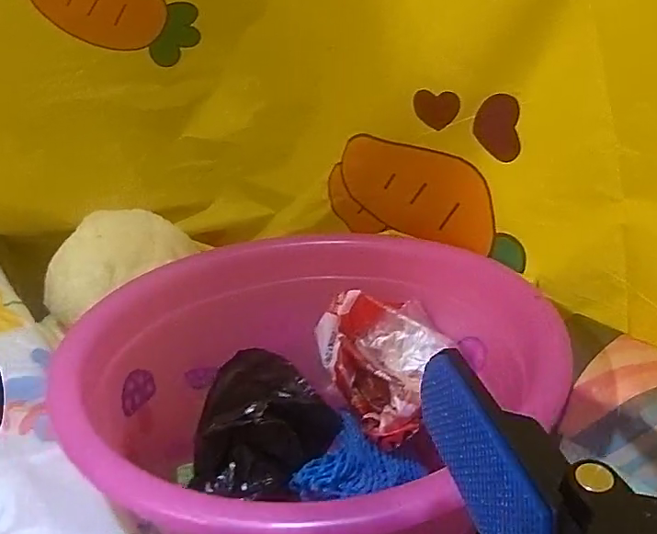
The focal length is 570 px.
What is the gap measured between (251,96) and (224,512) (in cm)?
47.0

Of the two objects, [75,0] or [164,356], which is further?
[75,0]

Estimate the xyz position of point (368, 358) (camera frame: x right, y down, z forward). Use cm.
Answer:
(2.3, 4.9, 30.4)

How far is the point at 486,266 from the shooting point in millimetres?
315

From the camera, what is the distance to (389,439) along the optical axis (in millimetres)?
289

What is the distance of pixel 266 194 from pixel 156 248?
0.19 metres

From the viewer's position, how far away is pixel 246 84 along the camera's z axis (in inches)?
21.74

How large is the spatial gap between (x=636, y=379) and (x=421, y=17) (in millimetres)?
288

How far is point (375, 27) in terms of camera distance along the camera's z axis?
42.8cm

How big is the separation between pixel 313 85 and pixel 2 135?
0.30m

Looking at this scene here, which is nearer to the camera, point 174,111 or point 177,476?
point 177,476

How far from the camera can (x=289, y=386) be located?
26.0 centimetres

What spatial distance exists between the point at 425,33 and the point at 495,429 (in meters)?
0.35

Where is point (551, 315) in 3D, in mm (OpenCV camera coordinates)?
(107, 24, 256)

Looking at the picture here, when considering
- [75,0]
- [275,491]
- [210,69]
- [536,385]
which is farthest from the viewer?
[210,69]

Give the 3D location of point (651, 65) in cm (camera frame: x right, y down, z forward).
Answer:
(20.6, -11.4, 29.4)

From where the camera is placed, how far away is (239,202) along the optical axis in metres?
0.62

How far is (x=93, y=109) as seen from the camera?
20.03 inches

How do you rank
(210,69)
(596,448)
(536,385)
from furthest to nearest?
(210,69) → (596,448) → (536,385)

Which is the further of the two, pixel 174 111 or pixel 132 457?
pixel 174 111

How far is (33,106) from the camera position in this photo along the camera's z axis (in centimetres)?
46.7

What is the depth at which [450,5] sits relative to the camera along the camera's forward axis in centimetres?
36.6

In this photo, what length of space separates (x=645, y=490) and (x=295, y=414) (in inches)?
8.95
